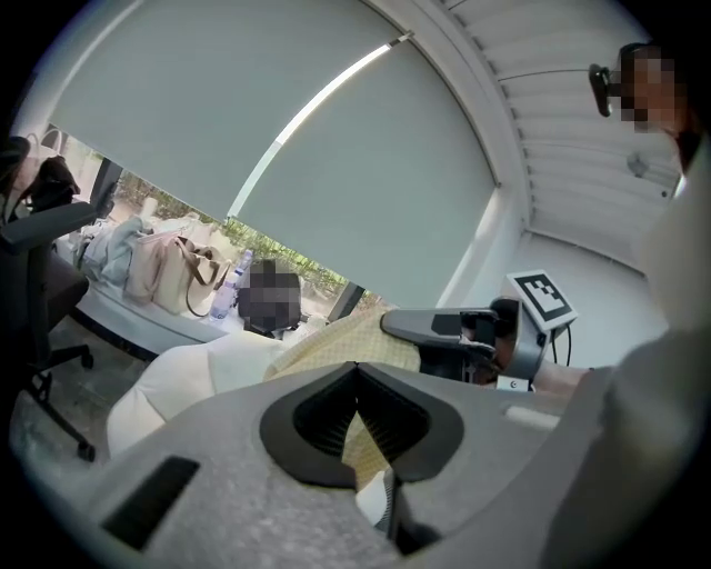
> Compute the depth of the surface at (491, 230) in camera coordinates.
1433 millimetres from the camera.
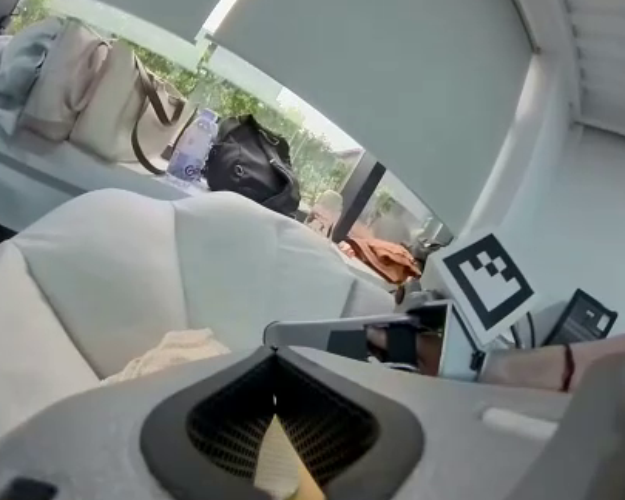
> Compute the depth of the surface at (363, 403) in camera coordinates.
66 millimetres from the camera.
